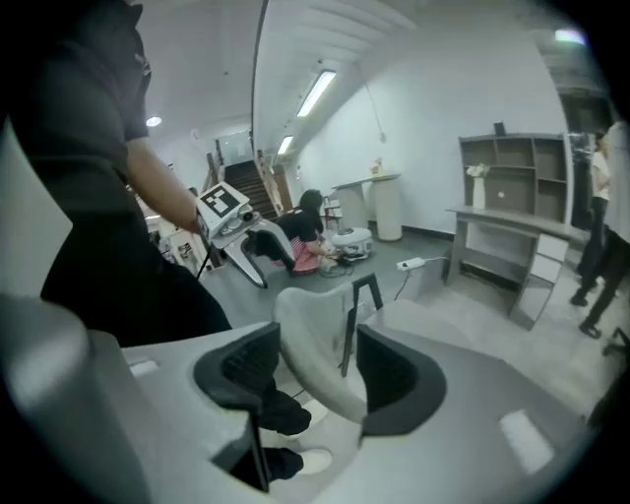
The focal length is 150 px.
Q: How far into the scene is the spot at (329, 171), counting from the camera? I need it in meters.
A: 3.343 m
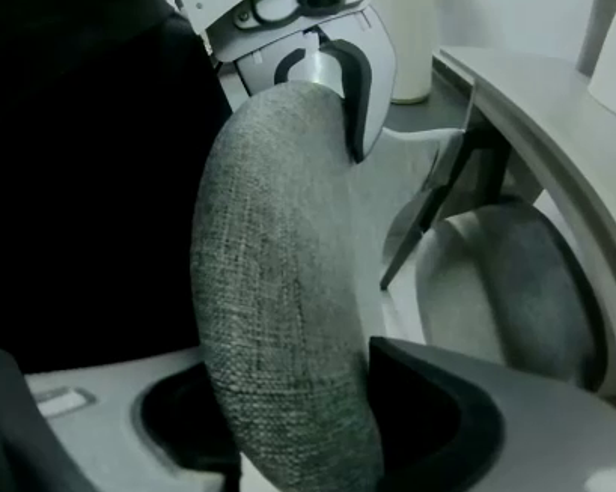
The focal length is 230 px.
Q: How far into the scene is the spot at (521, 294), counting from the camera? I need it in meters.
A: 0.308 m
